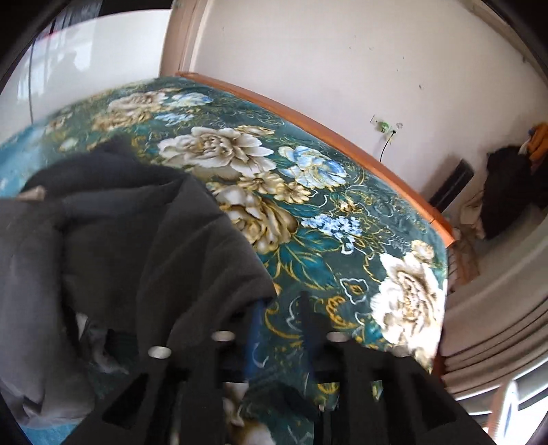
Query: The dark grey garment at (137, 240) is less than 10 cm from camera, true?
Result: No
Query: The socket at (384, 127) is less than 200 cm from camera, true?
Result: Yes
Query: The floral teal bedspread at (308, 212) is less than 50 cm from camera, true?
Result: Yes
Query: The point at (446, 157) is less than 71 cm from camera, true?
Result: No
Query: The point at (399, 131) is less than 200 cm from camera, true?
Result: Yes
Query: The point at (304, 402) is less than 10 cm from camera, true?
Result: No
